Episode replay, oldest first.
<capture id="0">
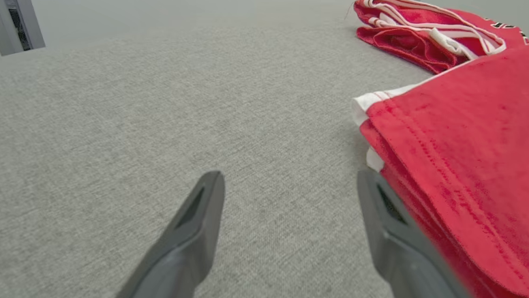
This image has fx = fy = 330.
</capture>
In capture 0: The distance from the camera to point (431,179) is 0.152 m.
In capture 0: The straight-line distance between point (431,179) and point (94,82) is 0.226 m.
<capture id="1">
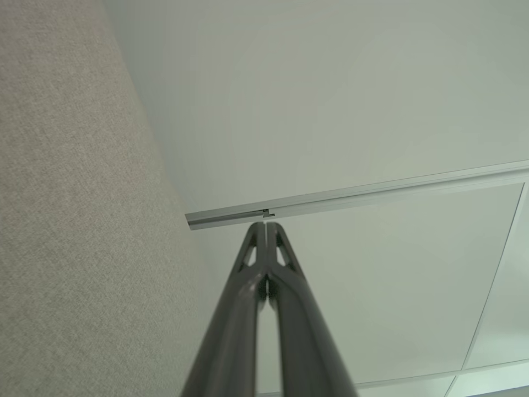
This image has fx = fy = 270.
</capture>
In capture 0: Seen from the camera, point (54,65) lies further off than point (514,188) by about 0.122 m.
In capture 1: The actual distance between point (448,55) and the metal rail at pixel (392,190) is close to 0.346 m.
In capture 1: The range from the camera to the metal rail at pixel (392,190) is 0.757 m.
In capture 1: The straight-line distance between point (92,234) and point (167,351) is 0.159 m.
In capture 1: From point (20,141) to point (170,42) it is 0.507 m.
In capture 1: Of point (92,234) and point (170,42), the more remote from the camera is point (170,42).
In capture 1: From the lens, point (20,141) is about 0.169 m away.
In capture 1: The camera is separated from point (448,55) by 0.593 m.
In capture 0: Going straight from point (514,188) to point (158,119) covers 0.195 m.
